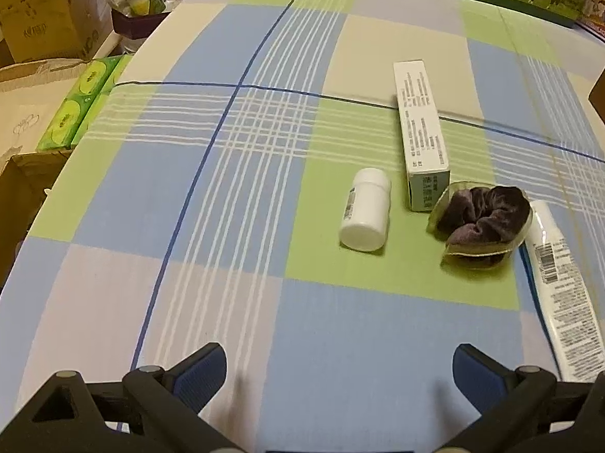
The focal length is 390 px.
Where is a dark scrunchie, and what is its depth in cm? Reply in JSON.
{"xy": [483, 226], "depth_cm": 20.5}
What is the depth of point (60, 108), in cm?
51.8
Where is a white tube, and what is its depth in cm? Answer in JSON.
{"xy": [560, 288], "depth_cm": 21.9}
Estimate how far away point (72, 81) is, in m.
0.69
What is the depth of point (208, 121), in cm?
27.6
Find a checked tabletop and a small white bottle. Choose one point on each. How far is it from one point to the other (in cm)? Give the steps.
Checked tabletop: at (227, 247), depth ≈ 22.4 cm
Small white bottle: at (365, 210), depth ≈ 21.7 cm
Gap in the image plane ≈ 8.4 cm
Depth gap = 22.4 - 21.7 = 0.7 cm
Straight-line distance = √(gap in the image plane² + depth gap²) = √(8.4² + 0.7²) = 8.4 cm
